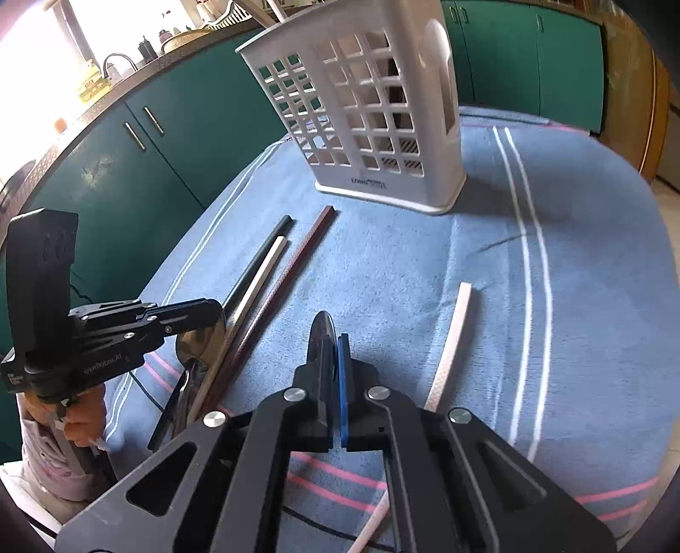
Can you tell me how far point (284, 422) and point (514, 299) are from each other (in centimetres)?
13.5

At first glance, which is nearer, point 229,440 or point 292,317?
point 229,440

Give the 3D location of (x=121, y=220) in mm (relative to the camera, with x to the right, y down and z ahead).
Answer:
(-527, -136, 468)

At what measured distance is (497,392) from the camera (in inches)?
4.06

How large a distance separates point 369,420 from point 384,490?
6.5 cm

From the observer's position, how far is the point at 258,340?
0.565 ft

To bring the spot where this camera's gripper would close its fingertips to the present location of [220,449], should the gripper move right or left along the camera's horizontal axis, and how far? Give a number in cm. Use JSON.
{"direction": "left", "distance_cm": 3.3}

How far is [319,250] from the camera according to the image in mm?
202

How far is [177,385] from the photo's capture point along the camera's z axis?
16.8cm

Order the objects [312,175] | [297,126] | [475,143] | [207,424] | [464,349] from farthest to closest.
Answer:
[312,175], [475,143], [297,126], [464,349], [207,424]

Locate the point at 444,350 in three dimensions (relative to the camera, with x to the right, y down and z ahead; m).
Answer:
(0.056, 0.039, 0.126)

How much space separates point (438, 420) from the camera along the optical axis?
0.224ft

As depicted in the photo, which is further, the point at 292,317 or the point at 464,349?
the point at 292,317

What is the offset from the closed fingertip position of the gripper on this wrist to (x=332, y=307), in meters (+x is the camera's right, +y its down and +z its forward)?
(-0.004, -0.016, 0.039)

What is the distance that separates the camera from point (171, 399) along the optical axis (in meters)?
0.162

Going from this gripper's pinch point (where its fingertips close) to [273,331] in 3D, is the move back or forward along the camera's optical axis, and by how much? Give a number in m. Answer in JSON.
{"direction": "forward", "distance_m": 0.043}

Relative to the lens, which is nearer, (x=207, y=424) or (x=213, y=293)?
(x=207, y=424)

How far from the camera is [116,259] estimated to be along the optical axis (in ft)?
1.581

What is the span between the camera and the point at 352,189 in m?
0.222

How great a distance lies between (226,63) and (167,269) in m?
0.663

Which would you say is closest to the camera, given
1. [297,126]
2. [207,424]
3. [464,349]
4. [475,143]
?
[207,424]

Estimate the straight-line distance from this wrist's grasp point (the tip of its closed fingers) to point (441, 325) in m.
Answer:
0.058

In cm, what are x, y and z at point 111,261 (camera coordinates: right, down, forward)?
(-55.9, -3.7, 47.1)

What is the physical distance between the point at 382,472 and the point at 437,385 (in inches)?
2.06

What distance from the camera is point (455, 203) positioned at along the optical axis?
0.180 metres
